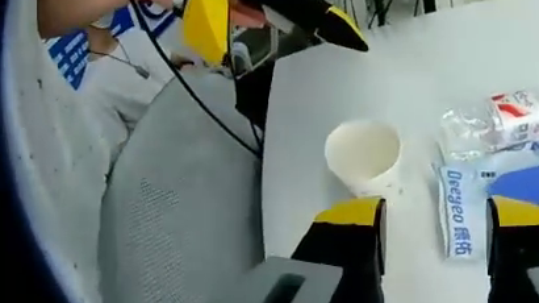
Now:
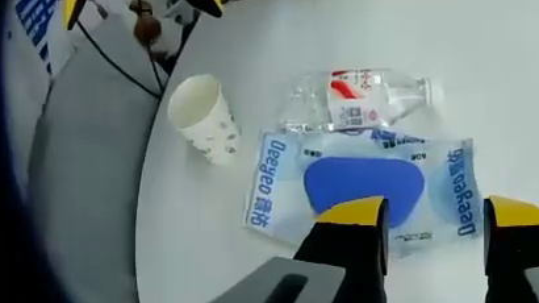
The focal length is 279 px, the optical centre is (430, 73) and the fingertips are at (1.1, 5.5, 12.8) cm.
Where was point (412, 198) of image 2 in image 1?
out of view
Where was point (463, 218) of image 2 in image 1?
out of view
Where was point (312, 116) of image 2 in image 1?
[475, 142]
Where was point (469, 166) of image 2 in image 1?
out of view
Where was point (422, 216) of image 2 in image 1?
out of view
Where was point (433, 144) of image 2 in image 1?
out of view
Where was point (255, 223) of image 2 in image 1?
[460, 252]
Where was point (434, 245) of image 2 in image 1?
out of view
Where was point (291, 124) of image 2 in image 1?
[456, 153]
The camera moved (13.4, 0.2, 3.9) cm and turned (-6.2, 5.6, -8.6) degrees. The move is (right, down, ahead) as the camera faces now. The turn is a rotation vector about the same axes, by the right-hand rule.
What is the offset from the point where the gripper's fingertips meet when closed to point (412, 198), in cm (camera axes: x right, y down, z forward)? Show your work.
Same point in image 1: out of view, so can't triangulate
Estimated depth ≈ 22.2 cm
Right of the camera ≈ -1.6 cm
Down from the camera ≈ 10.8 cm
From the fingertips = (right, down, depth) − fingertips = (-1.6, 10.8, 22.2) − (1.1, 5.5, 12.8) = (-2.7, 5.3, 9.4) cm
Would closing now pinch that exact spot? no
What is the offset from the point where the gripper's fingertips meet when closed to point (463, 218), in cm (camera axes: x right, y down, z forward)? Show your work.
Same point in image 1: out of view, so can't triangulate
Estimated depth ≈ 20.2 cm
Right of the camera ≈ 2.6 cm
Down from the camera ≈ 11.7 cm
From the fingertips = (right, down, depth) − fingertips = (2.6, 11.7, 20.2) − (1.1, 5.5, 12.8) = (1.5, 6.2, 7.4) cm
Would closing now pinch that exact spot? no
